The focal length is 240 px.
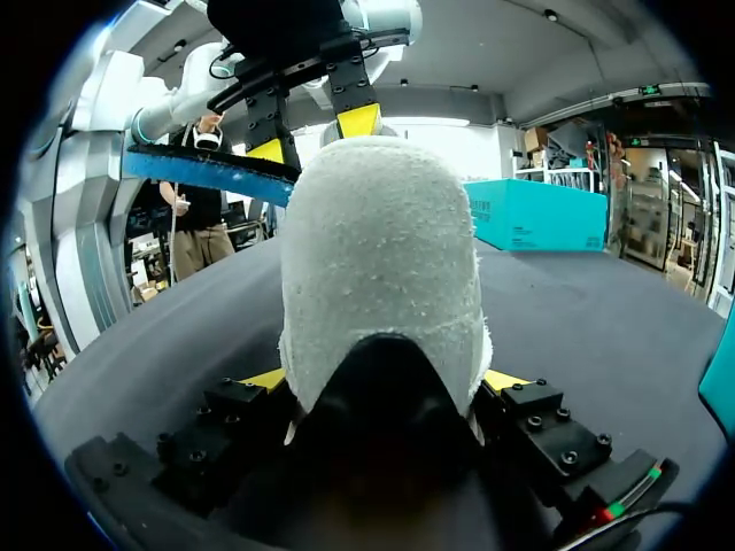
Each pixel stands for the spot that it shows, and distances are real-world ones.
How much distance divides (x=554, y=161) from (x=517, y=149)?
163.9cm

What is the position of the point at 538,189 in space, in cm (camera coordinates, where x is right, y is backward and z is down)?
(28.5, -36.3, -17.3)

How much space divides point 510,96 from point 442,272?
573.0 cm

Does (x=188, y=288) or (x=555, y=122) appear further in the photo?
(x=555, y=122)

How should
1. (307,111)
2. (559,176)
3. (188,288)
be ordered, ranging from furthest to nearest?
1. (307,111)
2. (559,176)
3. (188,288)

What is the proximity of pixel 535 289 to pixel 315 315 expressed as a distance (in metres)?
0.27

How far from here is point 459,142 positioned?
4170 millimetres

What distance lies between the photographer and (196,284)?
0.34m

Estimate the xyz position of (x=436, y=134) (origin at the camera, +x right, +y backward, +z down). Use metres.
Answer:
(1.037, -4.154, -2.985)

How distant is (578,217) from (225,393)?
58.6cm

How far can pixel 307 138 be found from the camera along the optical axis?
11.735ft

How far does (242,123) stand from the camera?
3.81m

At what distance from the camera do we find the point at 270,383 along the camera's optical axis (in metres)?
0.08

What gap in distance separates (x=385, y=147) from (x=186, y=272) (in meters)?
1.48

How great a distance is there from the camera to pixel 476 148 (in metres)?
4.18

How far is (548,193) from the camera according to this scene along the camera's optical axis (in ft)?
1.19

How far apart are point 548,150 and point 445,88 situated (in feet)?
8.35

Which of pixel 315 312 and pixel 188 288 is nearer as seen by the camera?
pixel 315 312

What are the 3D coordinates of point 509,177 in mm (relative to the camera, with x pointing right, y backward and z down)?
(2586, -4237, -2201)

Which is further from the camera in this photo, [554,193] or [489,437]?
[554,193]

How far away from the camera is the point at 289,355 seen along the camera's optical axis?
6.8 centimetres

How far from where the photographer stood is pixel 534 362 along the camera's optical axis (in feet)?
0.44

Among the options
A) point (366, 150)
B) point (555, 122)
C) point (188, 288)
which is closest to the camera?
point (366, 150)
